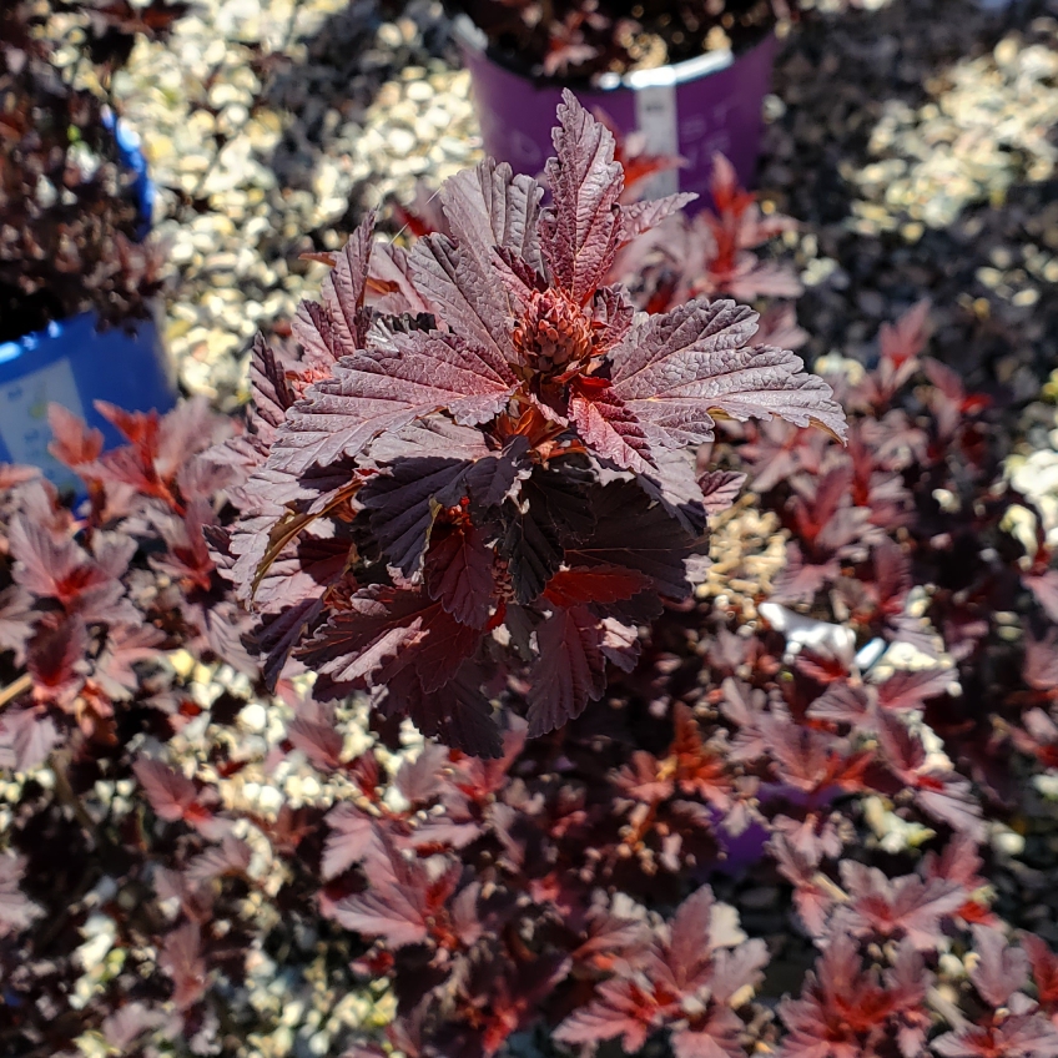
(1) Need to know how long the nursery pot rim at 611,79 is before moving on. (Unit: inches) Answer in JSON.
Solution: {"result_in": 9.4}
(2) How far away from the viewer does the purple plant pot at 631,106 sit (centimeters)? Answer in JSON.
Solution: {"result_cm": 131.0}
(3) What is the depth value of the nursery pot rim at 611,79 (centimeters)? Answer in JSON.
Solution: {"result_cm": 129.8}
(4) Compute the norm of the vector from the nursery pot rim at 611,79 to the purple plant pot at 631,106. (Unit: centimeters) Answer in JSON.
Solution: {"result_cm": 2.6}
